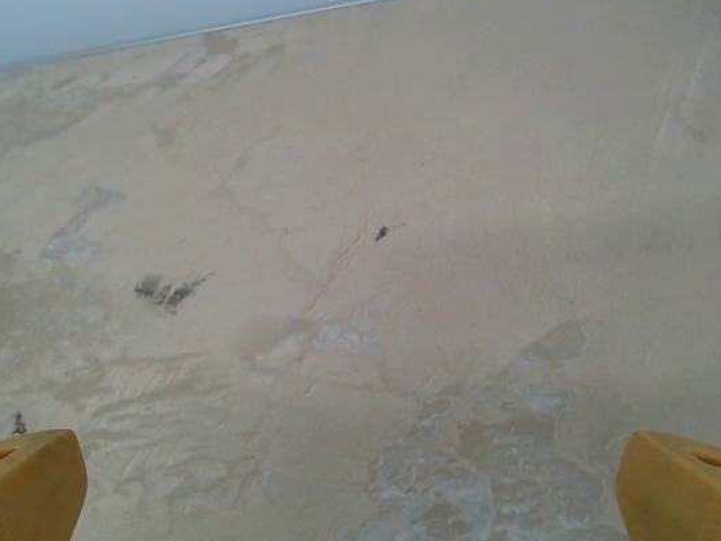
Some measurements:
does point (538, 151) sit closer to the lens than point (205, 395) does
Write 1 for yes and 0 for no. Answer: 0
Check whether the distance from the camera to point (477, 72) exceeds 6.2 in. Write 1 for yes and 0 for no. Answer: 1
Find the distance between point (143, 248) and the camera. I need it in inches. Answer: 10.0
